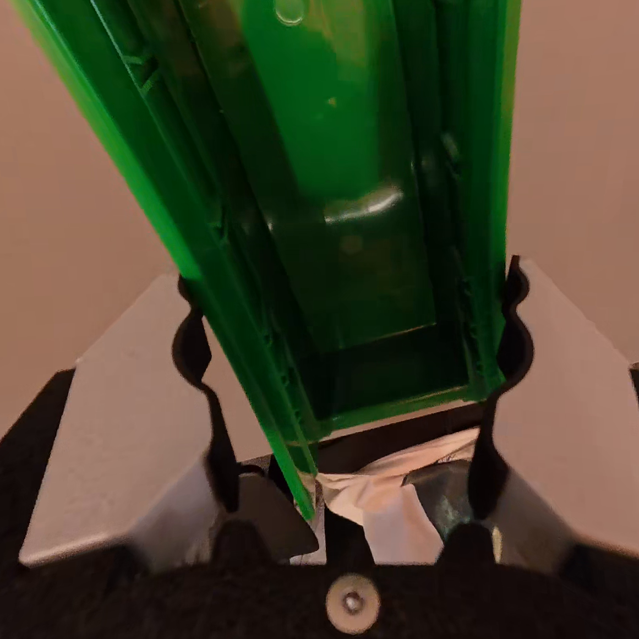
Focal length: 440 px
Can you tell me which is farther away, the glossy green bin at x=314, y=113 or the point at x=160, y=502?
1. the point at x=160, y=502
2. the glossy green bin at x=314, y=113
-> 2. the glossy green bin at x=314, y=113
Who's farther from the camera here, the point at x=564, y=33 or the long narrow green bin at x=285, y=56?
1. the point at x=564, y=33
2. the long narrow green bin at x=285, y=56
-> 1. the point at x=564, y=33
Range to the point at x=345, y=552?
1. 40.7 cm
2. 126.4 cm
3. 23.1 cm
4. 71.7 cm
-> 4. 71.7 cm
